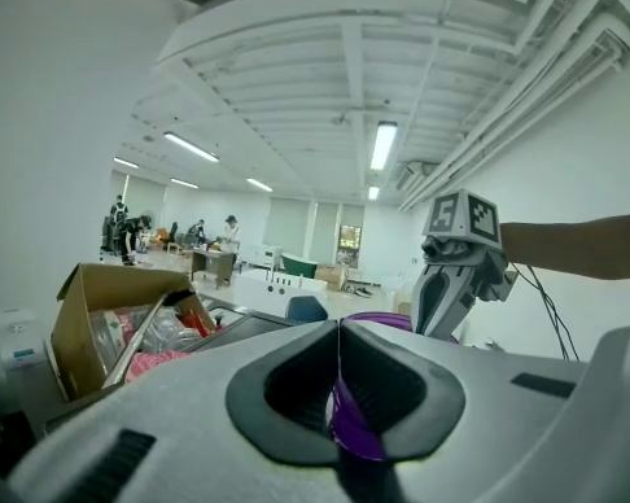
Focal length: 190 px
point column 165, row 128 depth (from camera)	8.2 feet
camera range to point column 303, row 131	8.3 feet
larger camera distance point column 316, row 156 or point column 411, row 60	point column 316, row 156
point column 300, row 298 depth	6.1 feet
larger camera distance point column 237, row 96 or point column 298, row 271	point column 298, row 271
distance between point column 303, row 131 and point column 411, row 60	6.0 feet
